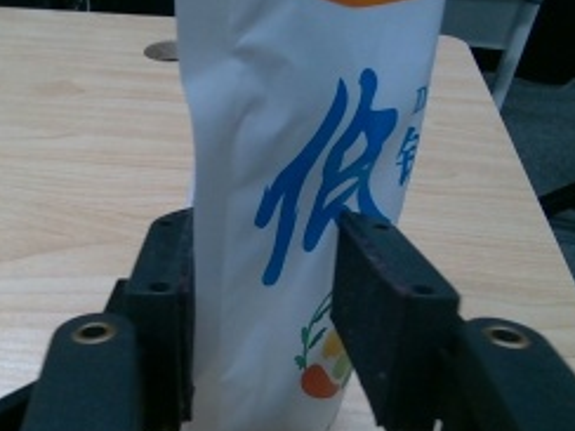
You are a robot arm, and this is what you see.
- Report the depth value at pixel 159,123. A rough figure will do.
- From the look of it, pixel 159,123 is 0.3 m from the camera.
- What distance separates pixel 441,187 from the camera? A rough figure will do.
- The estimated depth of pixel 441,187 from the camera is 0.3 m.
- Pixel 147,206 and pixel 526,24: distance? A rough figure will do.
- Between pixel 147,206 and pixel 526,24, the distance is 1.5 m.
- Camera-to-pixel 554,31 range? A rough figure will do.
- Measured from the camera, pixel 554,31 is 1.8 m away.
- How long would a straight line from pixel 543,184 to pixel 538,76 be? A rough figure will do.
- Pixel 543,184 and pixel 538,76 are 0.6 m apart.
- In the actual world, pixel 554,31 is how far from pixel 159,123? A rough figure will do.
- The distance separating pixel 554,31 and pixel 159,123 is roughly 1.8 m.
